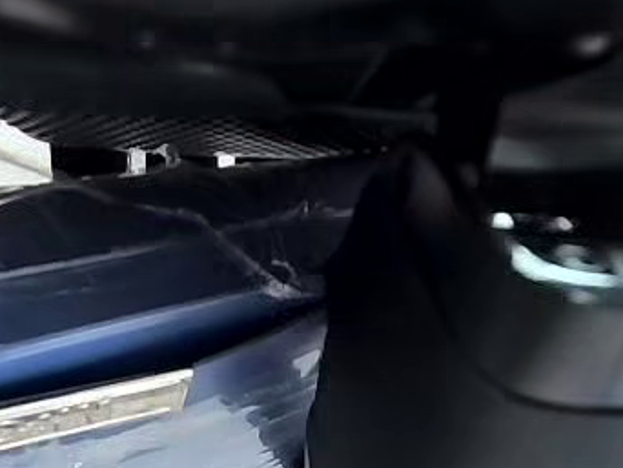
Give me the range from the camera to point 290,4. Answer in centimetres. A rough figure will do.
The camera is 4 centimetres from point 290,4.
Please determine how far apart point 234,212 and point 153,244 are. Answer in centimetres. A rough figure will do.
Around 1 centimetre.
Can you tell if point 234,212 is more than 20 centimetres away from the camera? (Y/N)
N
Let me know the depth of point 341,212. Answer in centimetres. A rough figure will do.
Depth: 7 centimetres.
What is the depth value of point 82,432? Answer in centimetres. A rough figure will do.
Maybe 6 centimetres.
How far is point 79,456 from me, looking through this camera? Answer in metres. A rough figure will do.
I'd estimate 0.06 metres.
